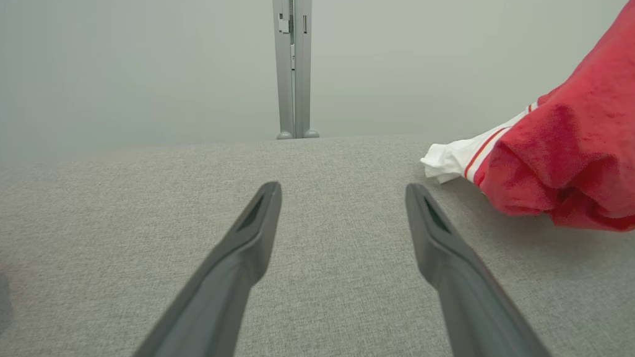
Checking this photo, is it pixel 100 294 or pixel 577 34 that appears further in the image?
pixel 577 34

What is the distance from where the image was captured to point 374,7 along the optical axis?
2.100ft

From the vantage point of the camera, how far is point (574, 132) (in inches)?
6.89

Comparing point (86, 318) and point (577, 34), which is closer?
point (86, 318)

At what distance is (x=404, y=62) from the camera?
0.716 meters

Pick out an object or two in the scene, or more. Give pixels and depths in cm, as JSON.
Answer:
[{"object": "garment", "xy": [588, 142], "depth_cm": 17.2}]

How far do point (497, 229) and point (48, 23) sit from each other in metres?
0.788

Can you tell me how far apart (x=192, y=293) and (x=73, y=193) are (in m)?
0.327

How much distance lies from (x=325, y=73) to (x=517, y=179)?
564 millimetres

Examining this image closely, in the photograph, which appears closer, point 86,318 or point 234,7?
point 86,318

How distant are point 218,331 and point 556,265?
0.274m

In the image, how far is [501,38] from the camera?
72.4cm

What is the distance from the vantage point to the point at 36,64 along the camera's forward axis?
1.905ft

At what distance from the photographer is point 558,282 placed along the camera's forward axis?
216mm

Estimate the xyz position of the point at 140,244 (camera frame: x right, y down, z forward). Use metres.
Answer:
(-0.141, 0.053, 0.247)

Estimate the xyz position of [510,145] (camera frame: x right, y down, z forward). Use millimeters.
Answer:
(132, -23, 199)

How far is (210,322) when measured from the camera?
0.061m

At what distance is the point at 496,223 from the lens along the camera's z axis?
26.7cm
